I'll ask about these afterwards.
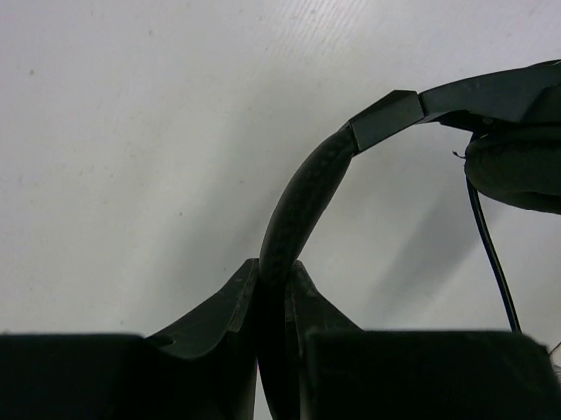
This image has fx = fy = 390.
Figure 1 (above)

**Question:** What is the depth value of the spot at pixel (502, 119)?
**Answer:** I'd estimate 12.8 cm.

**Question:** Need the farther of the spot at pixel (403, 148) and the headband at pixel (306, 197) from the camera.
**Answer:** The spot at pixel (403, 148) is the more distant one.

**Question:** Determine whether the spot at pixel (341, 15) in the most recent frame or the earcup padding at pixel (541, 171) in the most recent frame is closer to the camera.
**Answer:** The nearer one is the earcup padding at pixel (541, 171) in the most recent frame.

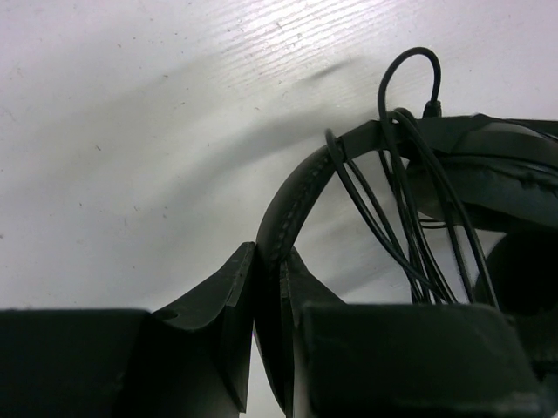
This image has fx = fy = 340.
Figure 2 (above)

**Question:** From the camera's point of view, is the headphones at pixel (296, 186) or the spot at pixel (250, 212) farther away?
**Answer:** The farther one is the spot at pixel (250, 212).

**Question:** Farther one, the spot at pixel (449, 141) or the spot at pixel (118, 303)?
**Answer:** The spot at pixel (118, 303), it's more distant.

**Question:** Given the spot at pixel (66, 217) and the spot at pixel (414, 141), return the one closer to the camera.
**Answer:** The spot at pixel (414, 141) is closer to the camera.

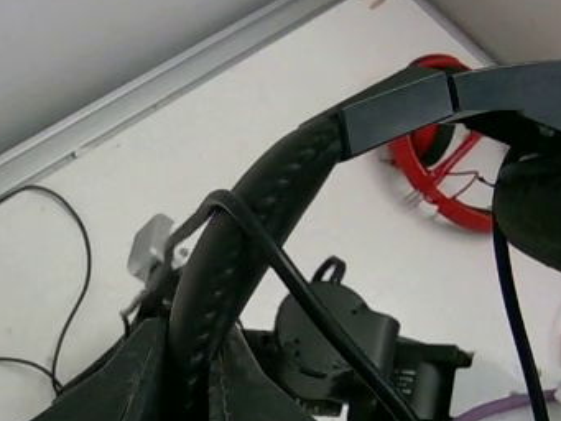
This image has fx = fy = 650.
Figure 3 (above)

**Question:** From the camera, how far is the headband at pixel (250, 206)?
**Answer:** Its depth is about 12.1 cm.

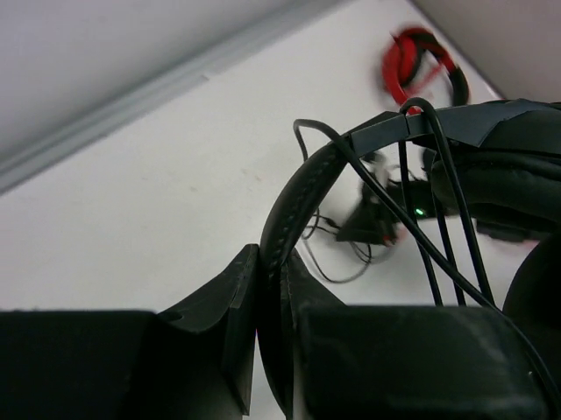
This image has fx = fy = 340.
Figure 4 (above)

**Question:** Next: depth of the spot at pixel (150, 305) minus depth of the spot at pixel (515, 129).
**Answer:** 37.9 cm behind.

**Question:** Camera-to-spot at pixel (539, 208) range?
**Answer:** I'd say 14.0 cm.

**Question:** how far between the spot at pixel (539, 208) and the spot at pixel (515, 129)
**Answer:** My estimate is 3.4 cm.

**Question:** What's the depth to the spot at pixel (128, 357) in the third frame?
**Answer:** Looks like 11.4 cm.

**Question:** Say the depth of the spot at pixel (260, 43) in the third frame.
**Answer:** The camera is 79.9 cm from the spot at pixel (260, 43) in the third frame.

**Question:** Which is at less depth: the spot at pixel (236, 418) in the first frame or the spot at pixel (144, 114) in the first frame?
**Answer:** The spot at pixel (236, 418) in the first frame is nearer the lens.

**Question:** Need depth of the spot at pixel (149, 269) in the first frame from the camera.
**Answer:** 37.0 cm.

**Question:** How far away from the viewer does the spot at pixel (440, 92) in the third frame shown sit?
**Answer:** Close to 13.5 cm.

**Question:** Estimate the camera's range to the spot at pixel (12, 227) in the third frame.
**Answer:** 60.9 cm from the camera.

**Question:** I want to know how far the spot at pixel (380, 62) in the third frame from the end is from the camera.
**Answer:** Estimated at 21.9 cm.

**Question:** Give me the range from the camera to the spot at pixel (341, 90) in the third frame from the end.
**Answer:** Somewhere near 22.1 cm.

